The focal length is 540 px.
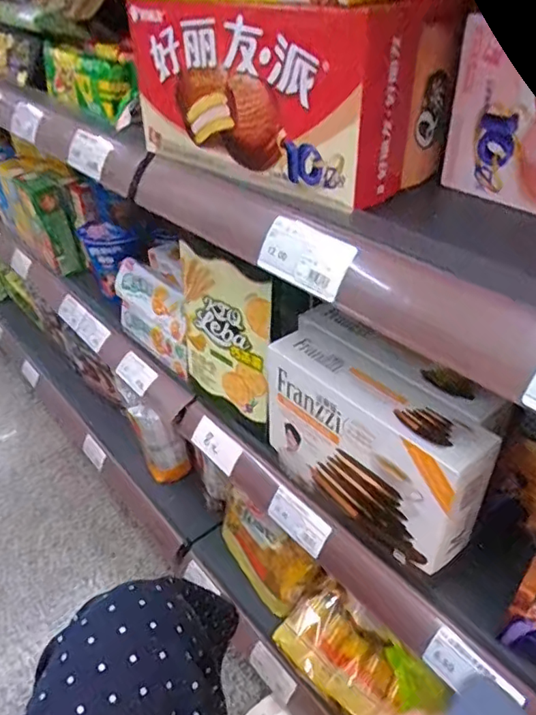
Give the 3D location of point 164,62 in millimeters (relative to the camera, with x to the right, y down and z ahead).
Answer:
(-81, -230, 446)

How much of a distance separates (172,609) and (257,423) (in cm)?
25.4

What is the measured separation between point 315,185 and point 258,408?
0.884 feet

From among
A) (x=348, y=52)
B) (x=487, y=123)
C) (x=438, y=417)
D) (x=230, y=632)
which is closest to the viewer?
(x=348, y=52)

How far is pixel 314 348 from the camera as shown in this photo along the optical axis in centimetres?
50.5

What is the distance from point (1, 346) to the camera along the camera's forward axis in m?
1.497

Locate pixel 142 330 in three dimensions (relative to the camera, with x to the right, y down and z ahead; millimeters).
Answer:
(-176, -37, 775)

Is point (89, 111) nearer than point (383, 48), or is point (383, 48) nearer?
point (383, 48)

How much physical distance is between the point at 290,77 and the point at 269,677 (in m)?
0.691

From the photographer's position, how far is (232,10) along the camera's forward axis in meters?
0.381

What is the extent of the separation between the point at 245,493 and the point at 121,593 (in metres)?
0.353

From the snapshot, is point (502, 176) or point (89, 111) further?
point (89, 111)

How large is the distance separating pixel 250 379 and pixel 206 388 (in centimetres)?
9.2

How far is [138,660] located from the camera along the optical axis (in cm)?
34.4

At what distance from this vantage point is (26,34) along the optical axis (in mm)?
699

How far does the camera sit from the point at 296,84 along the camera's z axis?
0.364 metres

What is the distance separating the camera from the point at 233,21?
382 mm

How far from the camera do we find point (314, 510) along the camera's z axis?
1.789 feet

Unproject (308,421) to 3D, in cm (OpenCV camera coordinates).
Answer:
(3.8, 6.1, 50.5)

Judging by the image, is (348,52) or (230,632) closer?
(348,52)

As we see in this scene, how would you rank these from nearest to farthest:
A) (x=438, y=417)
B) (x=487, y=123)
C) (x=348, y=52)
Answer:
(x=348, y=52), (x=487, y=123), (x=438, y=417)

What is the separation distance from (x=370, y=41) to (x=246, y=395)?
364 mm

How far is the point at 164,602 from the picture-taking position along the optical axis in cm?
38.9
